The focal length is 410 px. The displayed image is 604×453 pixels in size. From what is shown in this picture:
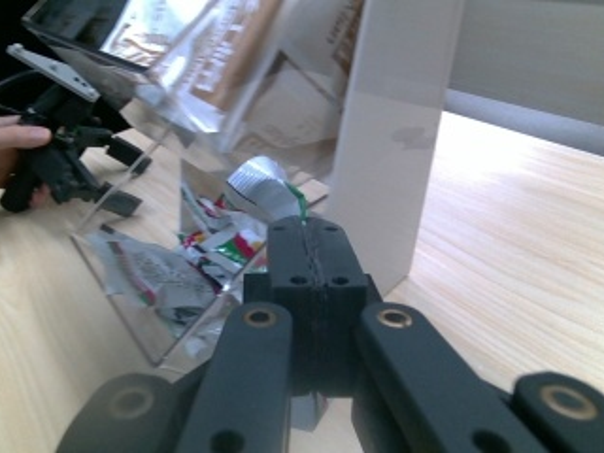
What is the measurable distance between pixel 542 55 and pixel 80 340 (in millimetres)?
1653

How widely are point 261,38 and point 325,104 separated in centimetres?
4.6

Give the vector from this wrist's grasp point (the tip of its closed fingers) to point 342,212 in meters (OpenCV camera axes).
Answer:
(0.022, -0.014, 0.100)

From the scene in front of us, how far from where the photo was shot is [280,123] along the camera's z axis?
0.164 meters

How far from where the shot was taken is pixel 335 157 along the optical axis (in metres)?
0.194

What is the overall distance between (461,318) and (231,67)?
235 mm

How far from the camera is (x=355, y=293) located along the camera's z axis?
8.3 cm

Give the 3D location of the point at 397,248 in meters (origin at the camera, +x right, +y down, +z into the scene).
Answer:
(0.064, 0.015, 0.286)

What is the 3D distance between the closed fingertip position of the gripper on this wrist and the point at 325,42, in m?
0.092

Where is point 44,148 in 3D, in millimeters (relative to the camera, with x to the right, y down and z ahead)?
(-230, -70, 346)

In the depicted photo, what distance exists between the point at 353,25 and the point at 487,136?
37.8cm

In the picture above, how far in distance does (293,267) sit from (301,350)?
0.69 inches

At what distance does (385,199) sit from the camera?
0.242 metres

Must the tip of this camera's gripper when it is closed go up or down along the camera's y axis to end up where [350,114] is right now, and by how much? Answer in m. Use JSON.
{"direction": "up", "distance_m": 0.055}

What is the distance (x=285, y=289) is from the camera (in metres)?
0.082

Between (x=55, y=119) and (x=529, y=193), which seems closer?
(x=55, y=119)

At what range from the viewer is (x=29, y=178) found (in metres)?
0.382

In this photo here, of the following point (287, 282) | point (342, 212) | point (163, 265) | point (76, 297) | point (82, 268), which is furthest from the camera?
point (82, 268)

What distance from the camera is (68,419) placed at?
0.770 feet

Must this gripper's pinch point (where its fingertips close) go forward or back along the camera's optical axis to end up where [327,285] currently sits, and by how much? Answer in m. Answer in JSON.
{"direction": "back", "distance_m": 0.030}

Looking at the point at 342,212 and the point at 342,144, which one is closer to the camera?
the point at 342,144

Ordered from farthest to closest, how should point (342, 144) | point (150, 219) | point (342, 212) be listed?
point (150, 219)
point (342, 212)
point (342, 144)

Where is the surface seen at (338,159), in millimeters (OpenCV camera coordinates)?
(16, -31, 190)

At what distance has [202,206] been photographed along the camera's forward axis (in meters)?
0.276

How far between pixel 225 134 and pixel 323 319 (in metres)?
0.087

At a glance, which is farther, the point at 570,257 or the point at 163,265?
the point at 570,257

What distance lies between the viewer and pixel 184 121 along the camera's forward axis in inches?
5.83
